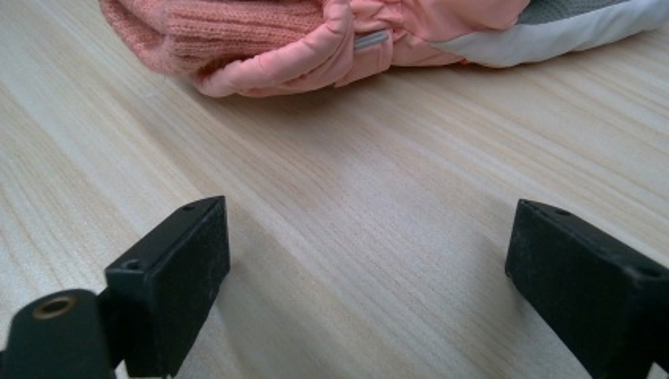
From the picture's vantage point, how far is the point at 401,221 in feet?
0.353

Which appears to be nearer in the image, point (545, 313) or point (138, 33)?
point (545, 313)

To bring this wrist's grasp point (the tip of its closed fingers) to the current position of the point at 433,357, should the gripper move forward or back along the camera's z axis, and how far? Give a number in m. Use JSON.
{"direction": "back", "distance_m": 0.023}

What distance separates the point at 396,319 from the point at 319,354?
0.074ft

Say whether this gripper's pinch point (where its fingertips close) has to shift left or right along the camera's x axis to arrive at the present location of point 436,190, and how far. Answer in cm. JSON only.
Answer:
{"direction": "right", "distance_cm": 2.5}

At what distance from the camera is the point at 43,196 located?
4.42 inches

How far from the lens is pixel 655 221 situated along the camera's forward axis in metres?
0.108

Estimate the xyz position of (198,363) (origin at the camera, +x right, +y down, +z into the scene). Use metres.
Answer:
(-0.035, 0.045, 0.088)

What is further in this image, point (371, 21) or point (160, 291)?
point (371, 21)

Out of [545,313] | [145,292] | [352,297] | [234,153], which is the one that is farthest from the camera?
[234,153]

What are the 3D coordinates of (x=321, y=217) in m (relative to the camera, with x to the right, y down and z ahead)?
(-0.004, 0.009, 0.108)

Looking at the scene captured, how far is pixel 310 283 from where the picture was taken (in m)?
0.098

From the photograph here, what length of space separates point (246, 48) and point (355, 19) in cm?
3.4

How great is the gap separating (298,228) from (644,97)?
0.143 metres

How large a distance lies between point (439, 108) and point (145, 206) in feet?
0.358

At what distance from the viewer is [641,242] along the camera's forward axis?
10.4cm

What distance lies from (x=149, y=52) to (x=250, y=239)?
63 mm

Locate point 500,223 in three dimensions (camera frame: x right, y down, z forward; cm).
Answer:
(5.2, 1.1, 10.7)

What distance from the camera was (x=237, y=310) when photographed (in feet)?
0.311

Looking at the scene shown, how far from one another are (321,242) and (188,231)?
4.6 centimetres

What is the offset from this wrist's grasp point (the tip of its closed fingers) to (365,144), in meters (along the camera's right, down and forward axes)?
(0.002, -0.022, 0.010)

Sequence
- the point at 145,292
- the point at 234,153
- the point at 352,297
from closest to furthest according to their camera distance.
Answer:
the point at 145,292, the point at 352,297, the point at 234,153

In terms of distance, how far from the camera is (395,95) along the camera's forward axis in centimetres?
13.4

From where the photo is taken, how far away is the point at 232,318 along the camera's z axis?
94 millimetres

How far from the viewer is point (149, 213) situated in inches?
4.29

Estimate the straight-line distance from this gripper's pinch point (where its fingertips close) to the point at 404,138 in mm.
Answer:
32

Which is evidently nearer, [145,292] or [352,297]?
[145,292]
